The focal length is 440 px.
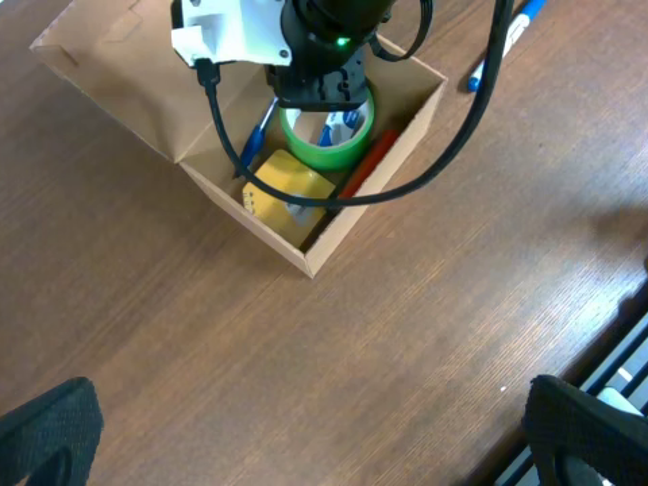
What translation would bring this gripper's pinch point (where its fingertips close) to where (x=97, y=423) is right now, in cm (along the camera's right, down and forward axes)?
(-4.8, 0.6, 0.1)

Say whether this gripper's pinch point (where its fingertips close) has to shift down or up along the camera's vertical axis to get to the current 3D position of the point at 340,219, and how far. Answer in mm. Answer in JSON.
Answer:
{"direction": "up", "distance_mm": 54}

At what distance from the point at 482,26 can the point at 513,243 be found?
244mm

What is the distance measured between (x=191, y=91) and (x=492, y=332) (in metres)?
0.345

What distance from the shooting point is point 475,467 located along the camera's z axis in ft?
1.273

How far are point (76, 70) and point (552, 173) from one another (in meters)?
0.451

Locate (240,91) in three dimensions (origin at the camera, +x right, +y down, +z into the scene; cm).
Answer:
(-7.0, -12.9, 37.0)

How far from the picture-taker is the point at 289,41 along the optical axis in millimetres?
287

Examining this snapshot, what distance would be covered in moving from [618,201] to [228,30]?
0.396 m

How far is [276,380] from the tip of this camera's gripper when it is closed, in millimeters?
332

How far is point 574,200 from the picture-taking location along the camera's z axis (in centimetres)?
43.5

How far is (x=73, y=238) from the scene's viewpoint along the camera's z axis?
45.1 cm

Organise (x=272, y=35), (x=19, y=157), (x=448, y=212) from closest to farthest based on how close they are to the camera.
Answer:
1. (x=272, y=35)
2. (x=448, y=212)
3. (x=19, y=157)

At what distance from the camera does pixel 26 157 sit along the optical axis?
1.554 ft

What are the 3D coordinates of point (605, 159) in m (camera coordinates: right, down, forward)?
(0.284, -0.084, 0.443)

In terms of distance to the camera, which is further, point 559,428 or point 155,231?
point 155,231

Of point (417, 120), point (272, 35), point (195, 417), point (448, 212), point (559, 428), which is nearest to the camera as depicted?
point (559, 428)

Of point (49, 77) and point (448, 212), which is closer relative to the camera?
point (448, 212)

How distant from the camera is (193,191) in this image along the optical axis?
455 millimetres

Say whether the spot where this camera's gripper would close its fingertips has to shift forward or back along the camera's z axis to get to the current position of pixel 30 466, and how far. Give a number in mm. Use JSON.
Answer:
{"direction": "back", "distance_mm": 23}

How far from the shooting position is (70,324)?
431mm

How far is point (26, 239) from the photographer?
0.453 m

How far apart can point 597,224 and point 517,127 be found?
12.4cm

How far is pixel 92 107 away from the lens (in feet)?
1.585

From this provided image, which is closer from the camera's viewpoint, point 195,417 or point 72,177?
point 195,417

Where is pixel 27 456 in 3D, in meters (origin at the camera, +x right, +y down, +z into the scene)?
(-0.049, 0.036, 0.071)
